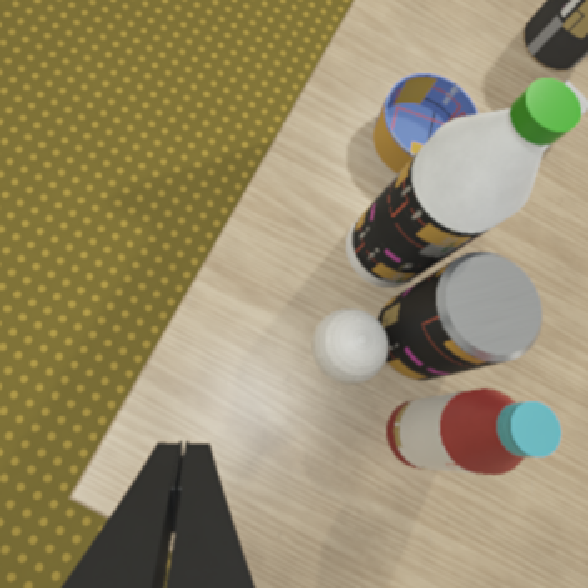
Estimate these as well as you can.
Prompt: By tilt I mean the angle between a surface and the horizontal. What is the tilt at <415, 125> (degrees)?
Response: 0

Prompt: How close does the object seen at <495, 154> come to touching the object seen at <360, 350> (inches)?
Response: 1.5

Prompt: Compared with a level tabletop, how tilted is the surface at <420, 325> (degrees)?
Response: 90

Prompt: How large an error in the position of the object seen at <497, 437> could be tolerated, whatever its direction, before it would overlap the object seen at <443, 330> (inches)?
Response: 0.6

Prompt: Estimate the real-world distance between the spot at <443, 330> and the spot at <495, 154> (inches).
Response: 4.4

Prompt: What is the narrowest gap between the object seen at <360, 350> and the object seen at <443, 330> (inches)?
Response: 0.2

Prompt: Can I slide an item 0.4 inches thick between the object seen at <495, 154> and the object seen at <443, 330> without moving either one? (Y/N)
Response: N.

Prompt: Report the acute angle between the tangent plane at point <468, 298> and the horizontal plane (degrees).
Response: 0

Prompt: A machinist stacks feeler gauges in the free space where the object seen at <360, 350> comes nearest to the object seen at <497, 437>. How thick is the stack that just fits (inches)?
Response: 1.4

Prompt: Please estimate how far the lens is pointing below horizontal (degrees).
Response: 69

